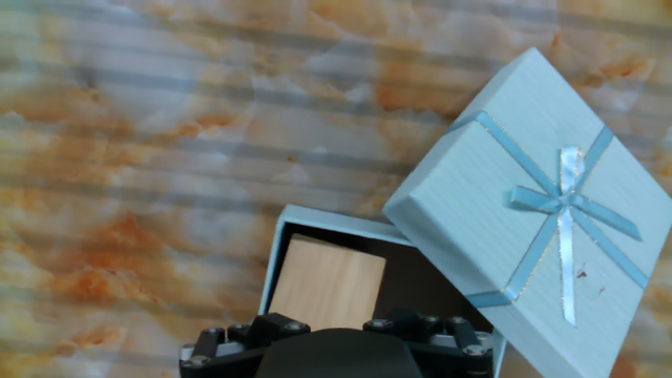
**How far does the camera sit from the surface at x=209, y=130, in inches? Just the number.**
13.0

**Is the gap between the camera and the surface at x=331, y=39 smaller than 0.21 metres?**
no

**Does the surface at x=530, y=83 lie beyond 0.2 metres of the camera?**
yes

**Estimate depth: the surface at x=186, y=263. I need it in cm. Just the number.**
33.8

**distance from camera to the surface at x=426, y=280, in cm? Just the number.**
33.0

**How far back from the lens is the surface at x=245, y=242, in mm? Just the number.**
339

